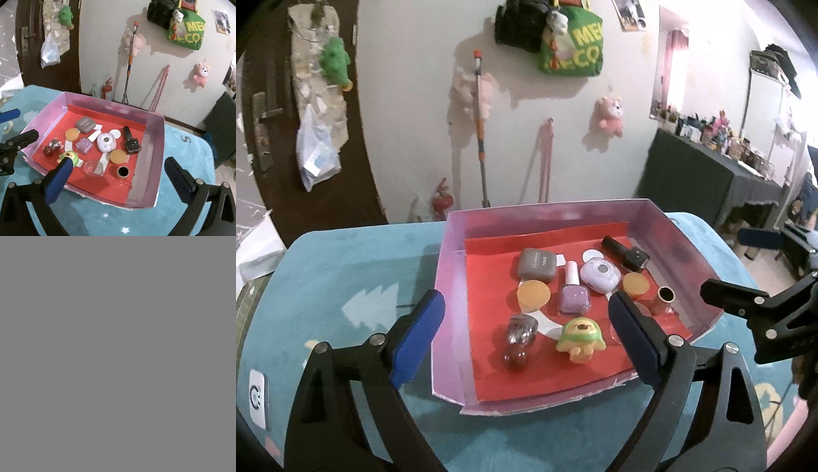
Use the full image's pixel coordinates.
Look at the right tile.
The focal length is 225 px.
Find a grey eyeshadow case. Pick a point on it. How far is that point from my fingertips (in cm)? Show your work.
Where the fingertips would meet: pixel (524, 289), depth ≈ 13.1 cm
Grey eyeshadow case: pixel (536, 266), depth ≈ 27.6 cm
Ahead = object depth - fingertip depth = 27.6 - 13.1 = 14.5 cm
Right of the fingertips ≈ 1.5 cm
Down from the fingertips ≈ 0.8 cm
Straight-line distance = √(ahead² + right² + down²) = √(14.5² + 1.5² + 0.8²) = 14.6 cm
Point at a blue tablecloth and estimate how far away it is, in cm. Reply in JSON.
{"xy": [346, 290], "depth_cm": 24.0}
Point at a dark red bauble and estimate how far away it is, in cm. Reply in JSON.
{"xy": [515, 358], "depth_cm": 17.9}
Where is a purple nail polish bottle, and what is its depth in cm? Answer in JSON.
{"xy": [573, 296], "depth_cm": 24.0}
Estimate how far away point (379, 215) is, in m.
1.21
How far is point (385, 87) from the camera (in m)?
0.82
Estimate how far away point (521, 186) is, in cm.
135.4
